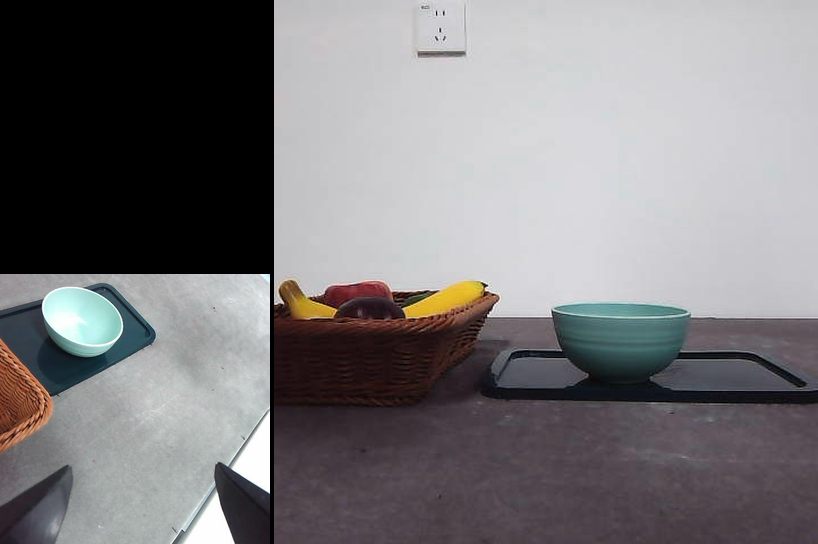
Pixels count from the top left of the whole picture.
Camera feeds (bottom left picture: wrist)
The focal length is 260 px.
- depth of point <188, 386>: 19.0 inches
- lens-to-point <26, 350> distance: 15.5 inches
- distance camera to point <83, 380>: 16.0 inches
